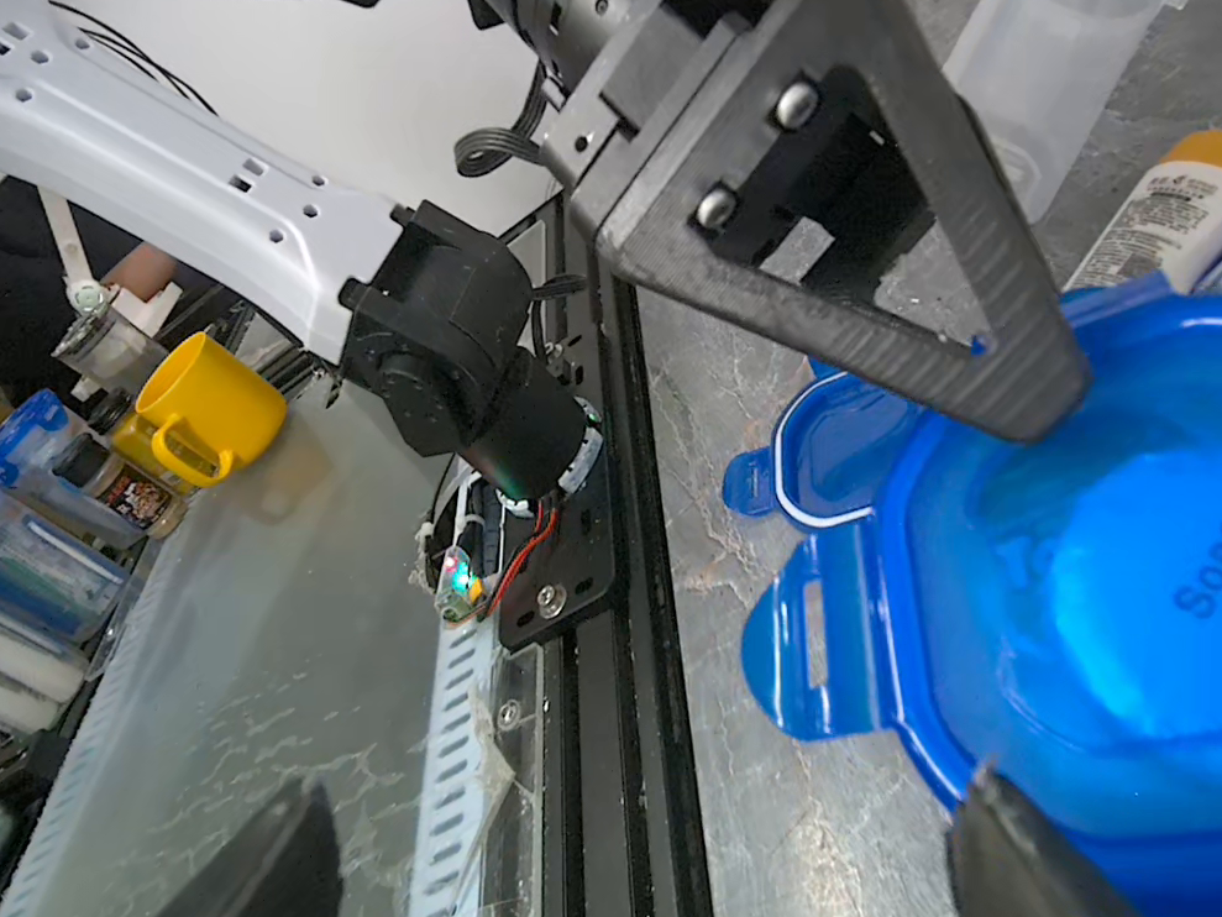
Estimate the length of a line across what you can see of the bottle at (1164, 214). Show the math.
Actual size ≈ 3.9 cm
Opposite edges: (1132, 190), (1220, 256)
Size in pixels = √((1220 − 1132)² + (256 − 190)²) = 110 px
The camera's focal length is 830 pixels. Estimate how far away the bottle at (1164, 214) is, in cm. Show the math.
Distance from the camera = focal length × actual size ÷ size in pixels = 830 × 3.9 ÷ 110 = 29.4 cm
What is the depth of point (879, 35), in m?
0.132
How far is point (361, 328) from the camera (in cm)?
35.6
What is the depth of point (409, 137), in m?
0.690
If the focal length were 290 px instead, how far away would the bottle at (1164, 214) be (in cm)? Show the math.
Distance from the camera = focal length × actual size ÷ size in pixels = 290 × 3.9 ÷ 110 = 10.3 cm
